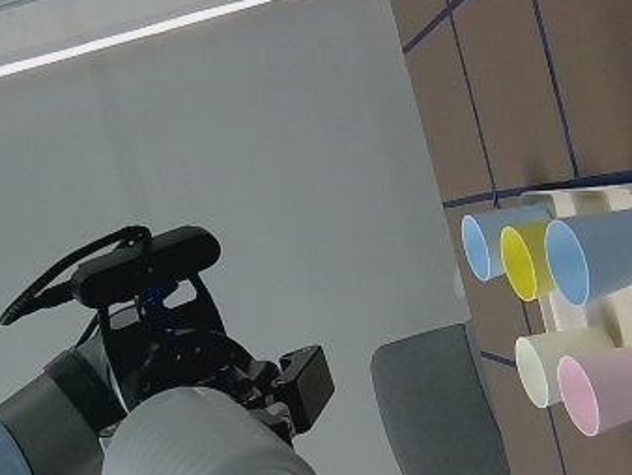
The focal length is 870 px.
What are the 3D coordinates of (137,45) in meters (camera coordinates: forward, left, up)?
(2.517, 0.512, 0.547)

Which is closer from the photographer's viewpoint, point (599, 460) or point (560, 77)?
point (560, 77)

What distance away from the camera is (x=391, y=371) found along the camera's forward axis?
2.07 meters

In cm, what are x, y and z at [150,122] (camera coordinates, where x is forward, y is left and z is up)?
(252.0, 47.8, 33.1)

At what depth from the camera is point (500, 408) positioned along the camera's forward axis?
134.1 centimetres

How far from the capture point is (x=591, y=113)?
84.0cm

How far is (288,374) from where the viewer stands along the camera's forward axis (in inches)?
19.44

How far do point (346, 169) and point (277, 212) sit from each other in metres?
0.24

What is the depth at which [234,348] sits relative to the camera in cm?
53.1

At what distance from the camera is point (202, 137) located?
253.9cm

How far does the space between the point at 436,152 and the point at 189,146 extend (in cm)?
132.9

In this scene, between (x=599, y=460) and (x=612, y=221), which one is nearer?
(x=612, y=221)

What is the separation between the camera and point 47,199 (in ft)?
8.14

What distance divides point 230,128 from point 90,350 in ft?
6.47

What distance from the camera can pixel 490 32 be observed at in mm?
1022

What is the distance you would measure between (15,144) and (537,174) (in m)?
1.86

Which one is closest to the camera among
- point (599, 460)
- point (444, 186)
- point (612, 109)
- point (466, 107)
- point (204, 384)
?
point (204, 384)

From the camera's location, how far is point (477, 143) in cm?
115.0

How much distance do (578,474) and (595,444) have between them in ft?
0.31

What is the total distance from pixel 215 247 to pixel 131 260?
0.06m

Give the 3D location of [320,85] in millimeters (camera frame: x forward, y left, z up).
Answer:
(2581, -11, 439)

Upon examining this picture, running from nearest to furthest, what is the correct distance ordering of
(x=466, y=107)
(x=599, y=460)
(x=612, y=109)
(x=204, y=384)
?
(x=204, y=384), (x=612, y=109), (x=599, y=460), (x=466, y=107)

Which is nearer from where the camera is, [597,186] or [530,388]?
[597,186]
